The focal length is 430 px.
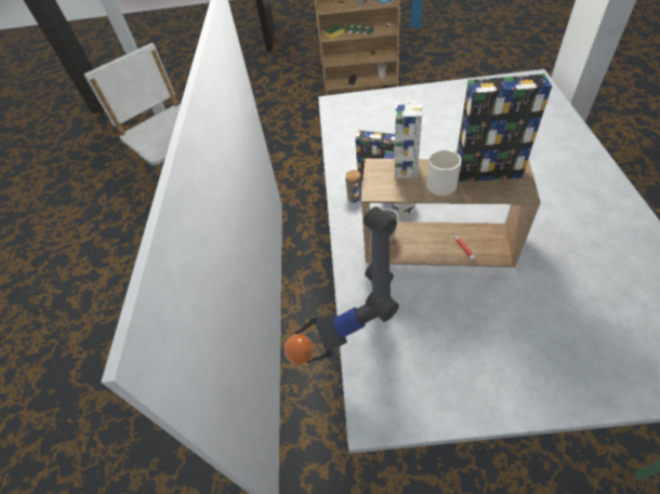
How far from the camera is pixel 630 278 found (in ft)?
4.331

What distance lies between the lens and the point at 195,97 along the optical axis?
3.985 feet

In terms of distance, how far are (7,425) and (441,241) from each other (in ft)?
6.976

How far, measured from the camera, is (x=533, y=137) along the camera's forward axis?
1.115m

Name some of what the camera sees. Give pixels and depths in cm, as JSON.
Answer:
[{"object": "jar", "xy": [353, 186], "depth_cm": 157.7}, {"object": "mug", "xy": [441, 177], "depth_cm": 116.5}, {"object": "box", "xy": [407, 138], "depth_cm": 116.5}]

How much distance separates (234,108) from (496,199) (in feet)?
3.491

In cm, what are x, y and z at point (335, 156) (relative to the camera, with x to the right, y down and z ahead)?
(2.6, -39.3, 184.3)

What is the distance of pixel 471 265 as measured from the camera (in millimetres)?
1406

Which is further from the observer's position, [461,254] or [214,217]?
[461,254]

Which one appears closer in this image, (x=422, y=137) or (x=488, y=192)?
(x=488, y=192)

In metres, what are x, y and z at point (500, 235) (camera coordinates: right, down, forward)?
(0.589, -0.042, 1.469)

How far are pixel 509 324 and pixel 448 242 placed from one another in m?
0.345

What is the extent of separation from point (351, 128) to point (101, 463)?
6.005 feet

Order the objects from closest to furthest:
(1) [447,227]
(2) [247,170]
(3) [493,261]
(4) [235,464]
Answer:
(4) [235,464]
(3) [493,261]
(1) [447,227]
(2) [247,170]

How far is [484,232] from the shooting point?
1.482 meters

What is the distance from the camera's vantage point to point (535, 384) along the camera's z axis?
114.5 cm

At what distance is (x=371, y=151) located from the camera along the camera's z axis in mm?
1595

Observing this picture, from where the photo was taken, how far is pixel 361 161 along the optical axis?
5.400 ft
